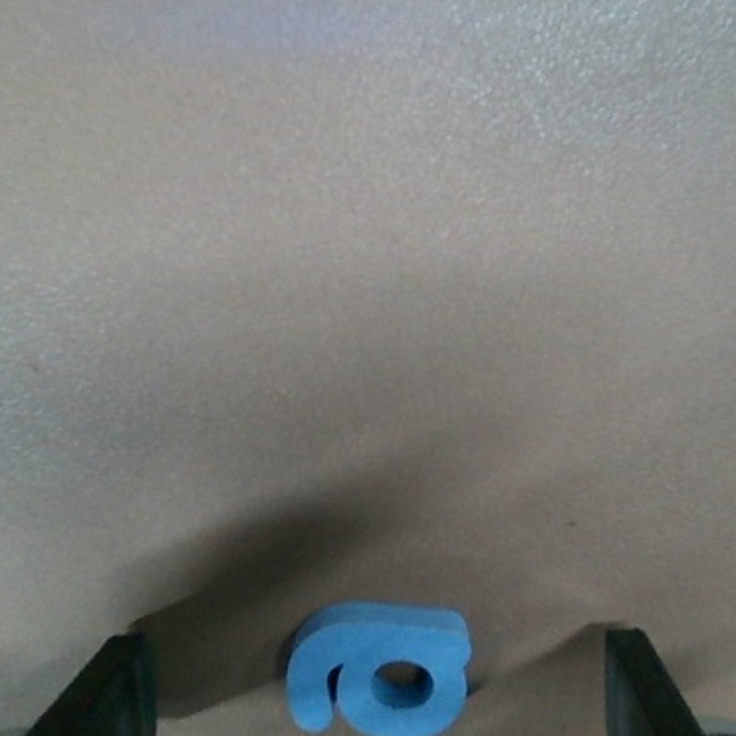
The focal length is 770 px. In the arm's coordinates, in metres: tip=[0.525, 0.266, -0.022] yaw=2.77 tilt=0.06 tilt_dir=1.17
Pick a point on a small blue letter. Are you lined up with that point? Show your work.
Small blue letter: pixel (350, 637)
Going straight down, the gripper lands at: (380, 641)
Offset right in the image ≈ -0.004 m
Offset up in the image ≈ 0.015 m
Image right, in the arm's axes = (cos(yaw), sin(yaw)) = (cos(2.77), sin(2.77)) = (-0.932, 0.363)
Image up, in the arm's axes = (-sin(yaw), cos(yaw)) = (-0.363, -0.932)
Move = offset right · image right + offset up · image up = -0.004 · (-0.932, 0.363) + 0.015 · (-0.363, -0.932) = (-0.002, -0.015) m
Goal = tip + move = (0.525, 0.266) + (-0.002, -0.015) = (0.523, 0.251) m
Length of the move = √((-0.002)² + (-0.015)²) = 0.015 m
Lined up (within 0.02 m)? 0.015 < 0.02, so yes
